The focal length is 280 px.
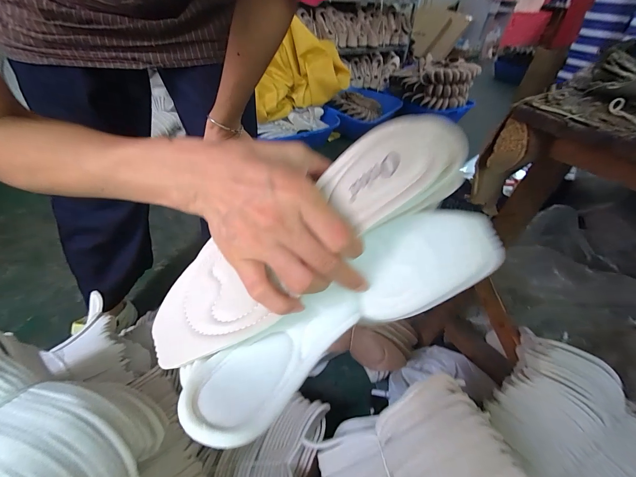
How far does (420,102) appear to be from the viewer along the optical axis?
1.92 m

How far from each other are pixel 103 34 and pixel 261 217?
452mm

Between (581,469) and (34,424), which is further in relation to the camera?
(581,469)

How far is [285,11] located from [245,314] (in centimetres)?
35.3

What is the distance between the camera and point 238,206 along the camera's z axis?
0.18m

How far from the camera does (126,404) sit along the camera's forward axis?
1.108 ft

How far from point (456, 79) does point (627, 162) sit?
1.99 meters

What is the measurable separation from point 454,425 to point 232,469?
0.37 metres

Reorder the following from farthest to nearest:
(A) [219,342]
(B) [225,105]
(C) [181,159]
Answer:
1. (B) [225,105]
2. (C) [181,159]
3. (A) [219,342]

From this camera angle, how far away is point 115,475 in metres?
0.29

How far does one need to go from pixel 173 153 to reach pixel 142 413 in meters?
0.33

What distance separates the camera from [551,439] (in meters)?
0.39

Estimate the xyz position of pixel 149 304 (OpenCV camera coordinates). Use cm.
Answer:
(-54.3, 21.1, 91.0)

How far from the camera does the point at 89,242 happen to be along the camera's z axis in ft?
2.10

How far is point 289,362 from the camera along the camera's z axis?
0.19 metres

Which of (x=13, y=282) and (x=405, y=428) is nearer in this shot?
(x=405, y=428)

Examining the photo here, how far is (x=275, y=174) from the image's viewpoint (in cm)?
17.9

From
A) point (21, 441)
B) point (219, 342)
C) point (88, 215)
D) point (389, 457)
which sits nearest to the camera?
point (219, 342)

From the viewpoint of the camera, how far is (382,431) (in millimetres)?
373

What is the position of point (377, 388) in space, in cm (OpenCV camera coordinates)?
(15.2, 38.5, 72.5)

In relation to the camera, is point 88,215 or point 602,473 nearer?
point 602,473

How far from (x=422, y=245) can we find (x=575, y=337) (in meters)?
0.62

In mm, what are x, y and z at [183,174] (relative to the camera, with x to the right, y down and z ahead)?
(-97, -46, 204)
